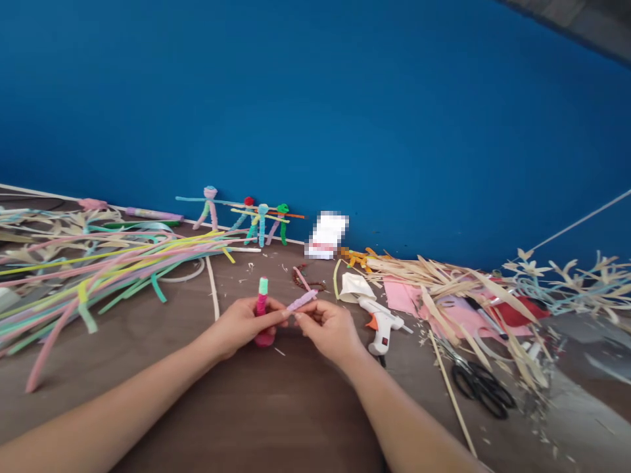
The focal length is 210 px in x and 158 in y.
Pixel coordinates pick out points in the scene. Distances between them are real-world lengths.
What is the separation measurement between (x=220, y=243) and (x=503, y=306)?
2.272 ft

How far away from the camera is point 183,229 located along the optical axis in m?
0.497

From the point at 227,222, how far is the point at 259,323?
33.3 centimetres

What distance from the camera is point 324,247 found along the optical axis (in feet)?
1.775

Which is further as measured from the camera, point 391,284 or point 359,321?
point 391,284

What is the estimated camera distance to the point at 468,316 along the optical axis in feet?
1.598

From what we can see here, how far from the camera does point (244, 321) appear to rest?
267mm

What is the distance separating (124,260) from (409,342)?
0.524 meters

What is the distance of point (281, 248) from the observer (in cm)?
54.1

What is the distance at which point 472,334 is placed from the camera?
1.460 feet

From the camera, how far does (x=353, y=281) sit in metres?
0.460

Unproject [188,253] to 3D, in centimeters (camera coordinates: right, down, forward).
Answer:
(-23.4, 4.0, 39.7)

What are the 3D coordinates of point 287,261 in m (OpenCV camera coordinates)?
(-0.065, 0.078, 0.499)

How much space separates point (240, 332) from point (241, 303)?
49 millimetres

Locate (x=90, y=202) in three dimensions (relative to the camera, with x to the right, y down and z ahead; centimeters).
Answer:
(-47.2, -9.6, 45.5)

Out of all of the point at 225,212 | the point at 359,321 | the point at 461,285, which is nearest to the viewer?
the point at 359,321

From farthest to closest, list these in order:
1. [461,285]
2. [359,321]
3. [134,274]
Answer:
[461,285]
[359,321]
[134,274]

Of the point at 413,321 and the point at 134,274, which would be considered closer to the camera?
the point at 134,274

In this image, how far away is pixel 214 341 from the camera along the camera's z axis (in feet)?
0.795

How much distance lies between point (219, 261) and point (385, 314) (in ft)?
1.169

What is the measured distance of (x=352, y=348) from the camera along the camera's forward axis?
265 millimetres

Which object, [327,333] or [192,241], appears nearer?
[327,333]

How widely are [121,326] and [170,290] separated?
78 millimetres
